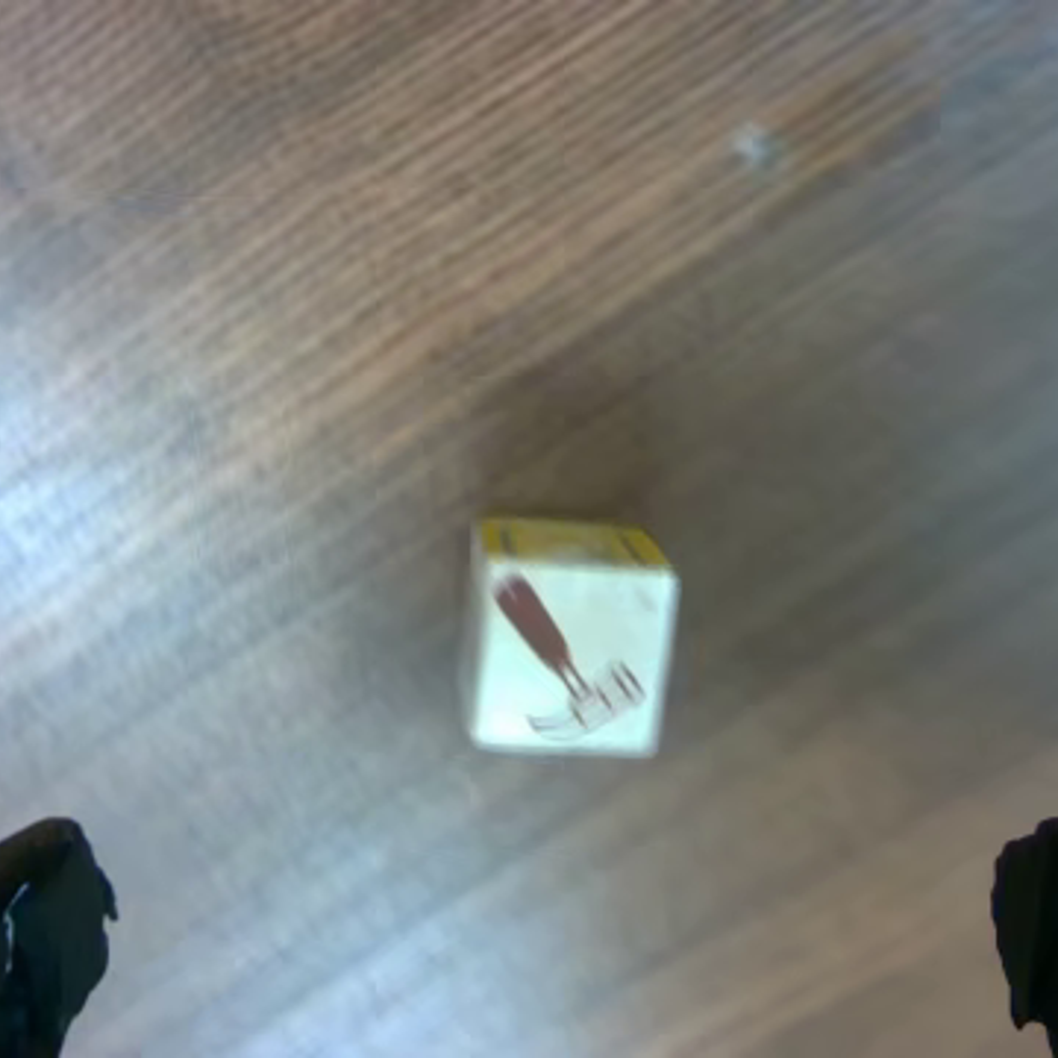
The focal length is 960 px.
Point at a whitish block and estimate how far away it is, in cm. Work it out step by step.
Pixel: (574, 583)
Edges: (559, 749), (579, 524)
Size in the image = sqrt((579 - 559)^2 + (749 - 524)^2) = 226 px
Physical size ≈ 3.7 cm
Distance from the camera = focal length * physical size / size in the image = 960 * 3.7 / 226 = 15.7 cm
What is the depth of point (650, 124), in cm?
15.7
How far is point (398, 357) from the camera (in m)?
0.16
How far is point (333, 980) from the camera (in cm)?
18.9
